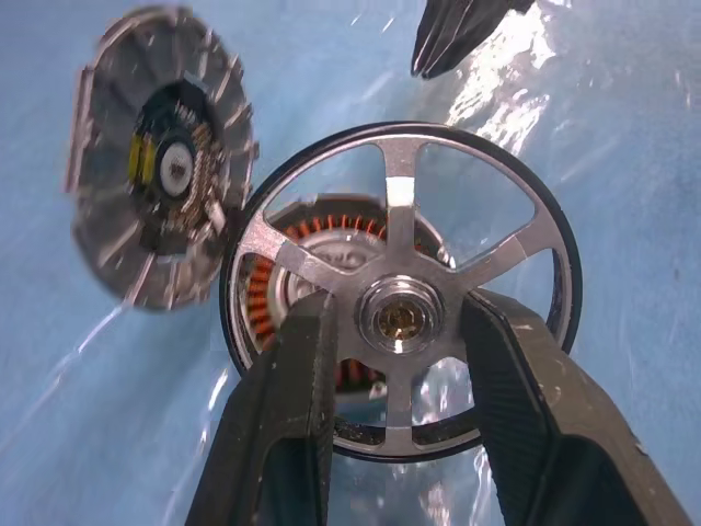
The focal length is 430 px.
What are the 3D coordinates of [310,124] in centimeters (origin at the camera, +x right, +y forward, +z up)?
(-2.6, 26.2, 8.7)

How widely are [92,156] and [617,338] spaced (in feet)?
0.676

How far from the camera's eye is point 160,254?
135mm

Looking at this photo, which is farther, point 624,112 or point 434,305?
point 624,112

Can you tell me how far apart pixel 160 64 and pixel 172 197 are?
41 mm

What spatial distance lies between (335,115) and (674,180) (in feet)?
0.640

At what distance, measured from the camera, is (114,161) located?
0.110 metres

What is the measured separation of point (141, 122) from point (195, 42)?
0.034 m

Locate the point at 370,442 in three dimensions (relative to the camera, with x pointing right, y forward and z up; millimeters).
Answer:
(4, 102, -41)

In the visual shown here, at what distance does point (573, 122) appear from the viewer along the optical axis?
261mm

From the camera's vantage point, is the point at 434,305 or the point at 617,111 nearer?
the point at 434,305

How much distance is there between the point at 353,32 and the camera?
314 mm

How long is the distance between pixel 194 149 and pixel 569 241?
0.121 metres

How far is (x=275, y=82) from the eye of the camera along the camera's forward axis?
0.281 meters

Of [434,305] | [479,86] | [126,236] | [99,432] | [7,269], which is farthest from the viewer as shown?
[479,86]

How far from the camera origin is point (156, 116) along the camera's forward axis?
0.127 meters

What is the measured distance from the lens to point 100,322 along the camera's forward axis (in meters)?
0.194

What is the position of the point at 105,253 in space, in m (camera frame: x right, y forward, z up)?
(-0.064, 0.110, 0.004)

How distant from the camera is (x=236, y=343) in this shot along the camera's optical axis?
0.371 ft

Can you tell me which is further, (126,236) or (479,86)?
(479,86)

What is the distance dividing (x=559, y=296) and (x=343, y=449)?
0.063 m

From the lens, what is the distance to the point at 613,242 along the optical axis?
215mm

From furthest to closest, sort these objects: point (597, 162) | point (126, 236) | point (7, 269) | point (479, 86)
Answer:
point (479, 86) → point (597, 162) → point (7, 269) → point (126, 236)
